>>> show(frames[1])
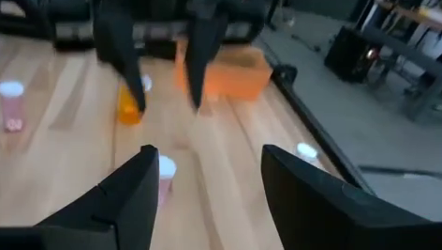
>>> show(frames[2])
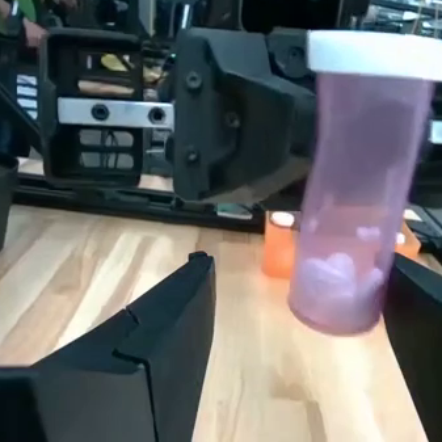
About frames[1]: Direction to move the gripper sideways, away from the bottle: right.
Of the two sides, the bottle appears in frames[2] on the right.
